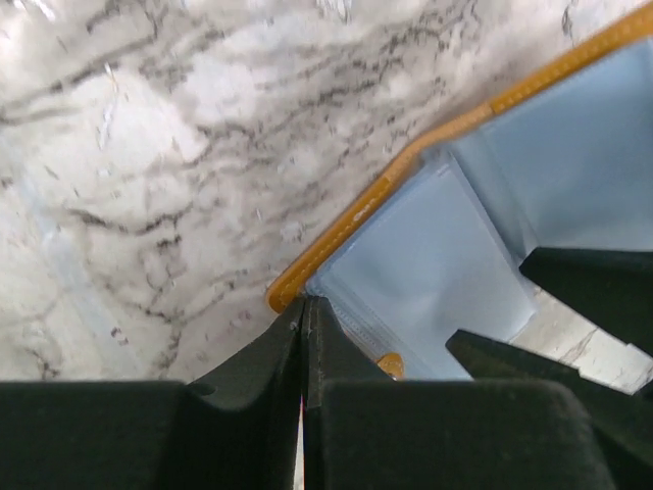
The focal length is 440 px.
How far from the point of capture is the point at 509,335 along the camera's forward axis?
0.19 metres

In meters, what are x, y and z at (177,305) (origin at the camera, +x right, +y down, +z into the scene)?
(-0.046, 0.019, 0.135)

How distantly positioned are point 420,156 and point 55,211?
4.36 inches

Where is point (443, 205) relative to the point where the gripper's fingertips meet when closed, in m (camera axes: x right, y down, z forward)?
(0.047, -0.034, 0.004)

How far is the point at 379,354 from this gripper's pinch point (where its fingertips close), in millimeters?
38

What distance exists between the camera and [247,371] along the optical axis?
0.273 feet

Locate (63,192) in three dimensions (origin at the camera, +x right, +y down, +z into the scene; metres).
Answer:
(-0.067, -0.013, 0.112)

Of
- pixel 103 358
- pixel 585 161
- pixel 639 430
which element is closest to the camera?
pixel 639 430

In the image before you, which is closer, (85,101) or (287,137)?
(85,101)

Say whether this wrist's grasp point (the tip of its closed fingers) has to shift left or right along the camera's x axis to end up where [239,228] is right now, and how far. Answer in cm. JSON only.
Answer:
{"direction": "left", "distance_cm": 2.0}

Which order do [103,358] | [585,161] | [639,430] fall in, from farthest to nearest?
[585,161] → [103,358] → [639,430]

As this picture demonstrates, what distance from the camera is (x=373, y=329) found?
16.1 cm

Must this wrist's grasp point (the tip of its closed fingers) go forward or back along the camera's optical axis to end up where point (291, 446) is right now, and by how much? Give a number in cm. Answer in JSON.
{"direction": "back", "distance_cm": 4.9}

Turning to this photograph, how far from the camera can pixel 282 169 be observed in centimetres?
13.6

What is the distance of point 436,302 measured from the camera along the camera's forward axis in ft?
0.54

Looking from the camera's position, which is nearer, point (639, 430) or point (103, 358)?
point (639, 430)

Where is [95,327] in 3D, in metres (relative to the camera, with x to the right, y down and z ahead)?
(-0.066, 0.024, 0.126)

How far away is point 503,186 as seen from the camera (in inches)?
6.25

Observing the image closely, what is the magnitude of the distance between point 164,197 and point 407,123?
0.270ft

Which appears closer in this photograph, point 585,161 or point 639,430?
point 639,430

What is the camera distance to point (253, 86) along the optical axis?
12.5cm

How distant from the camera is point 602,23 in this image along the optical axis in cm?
17.6

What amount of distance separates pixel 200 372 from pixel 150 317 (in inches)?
1.05

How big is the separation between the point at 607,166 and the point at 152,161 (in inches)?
5.81

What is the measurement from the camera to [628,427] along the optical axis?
104 mm

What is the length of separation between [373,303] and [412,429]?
0.13 metres
